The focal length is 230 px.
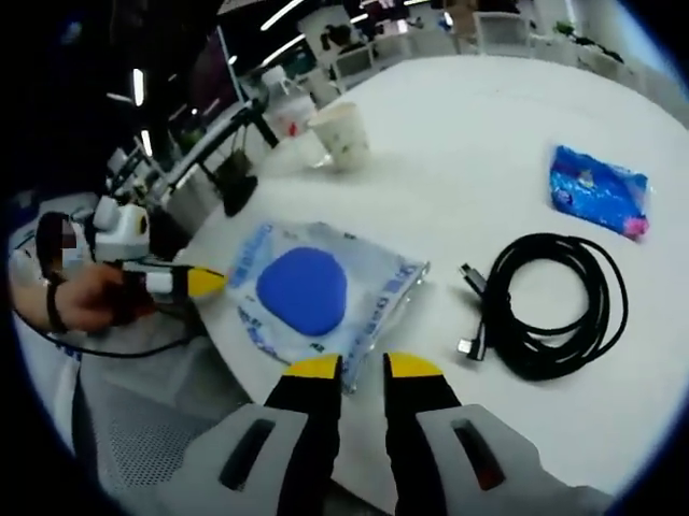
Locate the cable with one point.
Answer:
[549,306]

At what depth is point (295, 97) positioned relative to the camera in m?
0.263

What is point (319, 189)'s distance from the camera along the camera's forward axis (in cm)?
30.4

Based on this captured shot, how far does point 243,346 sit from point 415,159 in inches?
11.34

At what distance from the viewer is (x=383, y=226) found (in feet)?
0.705

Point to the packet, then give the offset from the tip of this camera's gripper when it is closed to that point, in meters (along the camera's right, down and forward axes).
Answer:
(323, 296), offset (-0.037, -0.020, 0.053)

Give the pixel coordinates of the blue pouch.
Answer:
(598, 188)

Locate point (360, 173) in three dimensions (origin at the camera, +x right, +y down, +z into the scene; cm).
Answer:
(0.6, -10.3, 28.8)

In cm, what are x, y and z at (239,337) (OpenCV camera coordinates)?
(-12.2, 8.9, 20.6)

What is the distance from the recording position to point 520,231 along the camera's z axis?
0.152 meters

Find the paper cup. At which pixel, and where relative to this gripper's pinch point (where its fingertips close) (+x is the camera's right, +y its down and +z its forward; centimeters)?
(342,134), offset (-2.7, -19.9, 12.6)

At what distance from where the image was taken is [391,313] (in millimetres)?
154

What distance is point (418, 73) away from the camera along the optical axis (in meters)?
0.546

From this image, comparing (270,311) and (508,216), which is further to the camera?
(270,311)

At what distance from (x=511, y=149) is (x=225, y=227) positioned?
0.467 metres

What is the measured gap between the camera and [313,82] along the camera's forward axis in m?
3.097

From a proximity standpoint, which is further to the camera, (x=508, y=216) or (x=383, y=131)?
(x=383, y=131)

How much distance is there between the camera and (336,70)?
169.8 cm

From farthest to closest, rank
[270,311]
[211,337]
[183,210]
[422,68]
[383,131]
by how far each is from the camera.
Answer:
[183,210], [422,68], [383,131], [211,337], [270,311]

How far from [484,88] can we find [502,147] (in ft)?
0.890

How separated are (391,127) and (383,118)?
5.5 centimetres
